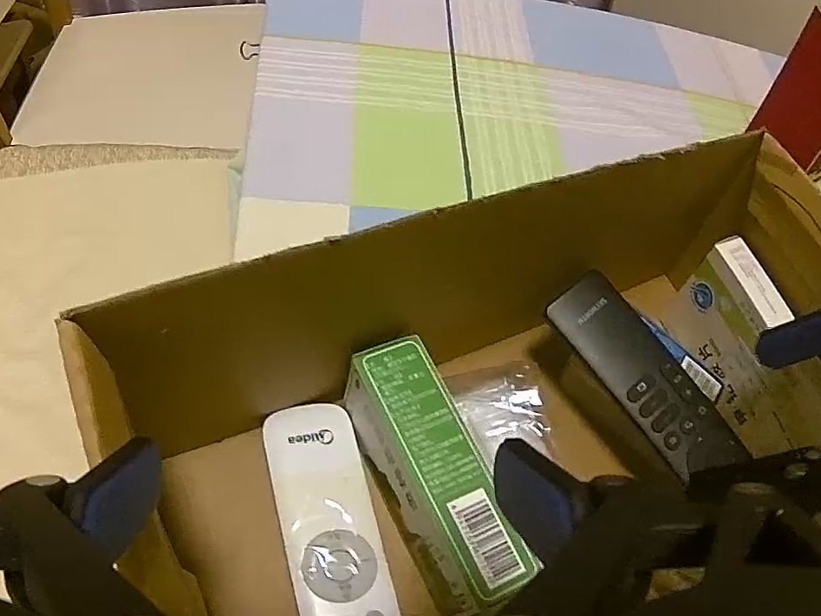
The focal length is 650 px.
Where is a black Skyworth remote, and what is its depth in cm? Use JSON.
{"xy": [647, 376], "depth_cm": 27.9}
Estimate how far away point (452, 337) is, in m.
0.305
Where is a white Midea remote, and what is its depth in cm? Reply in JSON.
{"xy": [330, 520], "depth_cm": 26.5}
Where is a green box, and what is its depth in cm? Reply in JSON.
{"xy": [439, 450], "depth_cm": 24.4}
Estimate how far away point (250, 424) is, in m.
0.295
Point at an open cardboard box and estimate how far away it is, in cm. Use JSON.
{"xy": [430, 268], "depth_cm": 24.3}
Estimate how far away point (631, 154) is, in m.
0.440
